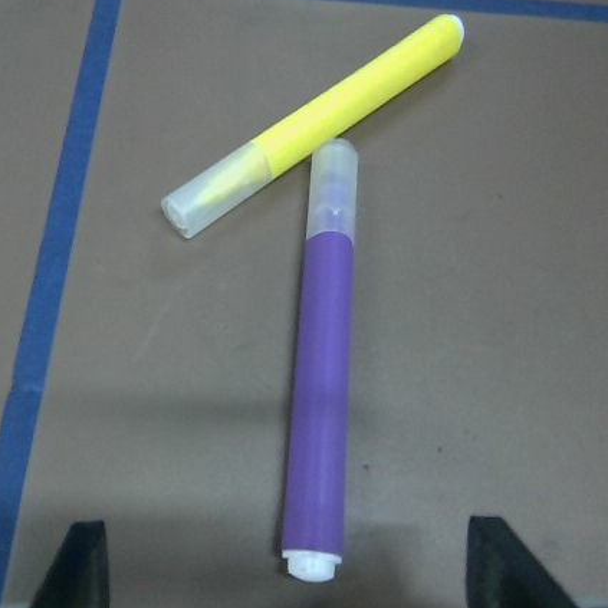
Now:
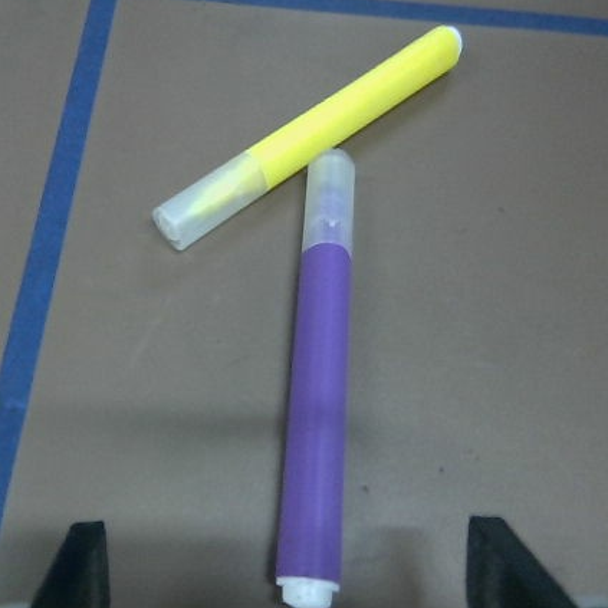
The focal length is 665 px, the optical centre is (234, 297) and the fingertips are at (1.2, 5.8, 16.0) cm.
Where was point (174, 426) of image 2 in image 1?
[184, 409]
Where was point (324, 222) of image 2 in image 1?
[327, 210]
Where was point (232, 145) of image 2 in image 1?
[238, 135]
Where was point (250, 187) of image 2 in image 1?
[256, 176]
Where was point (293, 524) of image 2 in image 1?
[298, 501]
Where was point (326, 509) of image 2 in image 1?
[330, 487]
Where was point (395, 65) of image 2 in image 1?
[399, 53]
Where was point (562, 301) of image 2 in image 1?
[559, 285]
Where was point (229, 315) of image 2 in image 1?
[235, 301]
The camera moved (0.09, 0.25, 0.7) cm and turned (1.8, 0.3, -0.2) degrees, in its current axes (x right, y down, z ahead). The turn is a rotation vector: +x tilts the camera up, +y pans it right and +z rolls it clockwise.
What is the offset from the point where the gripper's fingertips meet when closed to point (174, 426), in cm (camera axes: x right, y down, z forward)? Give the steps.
Same point in image 1: (184, 409)
Lens distortion: small
Corrected for the turn = (184, 409) rotated by (-1.8, -0.3, 0.2) degrees = (180, 430)
Disparity in x = 180 - 174 = 6 px, too small to triangulate
Depth ≈ 18.2 cm
Right of the camera = (x - centre x) × depth / focal length = (174 - 234) × 18.2 / 665 = -1.6 cm
Down from the camera = (y - centre y) × depth / focal length = (426 - 297) × 18.2 / 665 = 3.5 cm
From the fingertips = (right, down, depth) - fingertips = (-1.6, 3.5, 18.2) - (1.2, 5.8, 16.0) = (-2.8, -2.3, 2.2) cm
Between the fingers? no
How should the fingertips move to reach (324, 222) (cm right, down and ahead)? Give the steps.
Same point in image 1: (327, 210)
Lens distortion: small
Corrected for the turn = (327, 210) rotated by (-1.8, -0.3, 0.2) degrees = (323, 232)
Disparity in y = 232 - 222 = 10 px
Pixels from centre = 232 - 297 = -65 px
Depth = (focal length × move down - pixels from centre × move ahead) / disparity = (665 × 0.25 - (-65) × 0.7) / 10 = (166.25 - (-45.5)) / 10 = 211.75 / 10 = 21.2 cm
Right of the camera = (x - centre x) × depth / focal length = (324 - 234) × 21.2 / 665 = 2.9 cm
Down from the camera = (y - centre y) × depth / focal length = (222 - 297) × 21.2 / 665 = -2.4 cm
From the fingertips = (right, down, depth) - fingertips = (2.9, -2.4, 21.2) - (1.2, 5.8, 16.0) = (1.7, -8.2, 5.2) cm
Between the fingers? no
